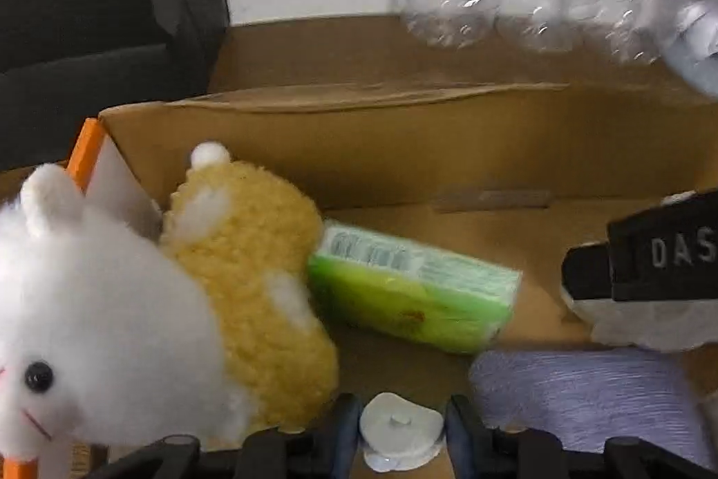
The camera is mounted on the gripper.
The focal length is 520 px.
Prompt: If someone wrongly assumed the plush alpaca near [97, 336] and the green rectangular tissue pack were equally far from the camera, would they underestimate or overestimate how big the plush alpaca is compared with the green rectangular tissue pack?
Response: Overestimate

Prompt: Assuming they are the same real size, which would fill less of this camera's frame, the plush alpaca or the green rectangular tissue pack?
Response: The green rectangular tissue pack

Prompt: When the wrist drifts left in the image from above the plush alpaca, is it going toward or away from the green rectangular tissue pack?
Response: Away from

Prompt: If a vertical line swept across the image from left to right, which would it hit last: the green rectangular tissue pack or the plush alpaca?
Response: The green rectangular tissue pack

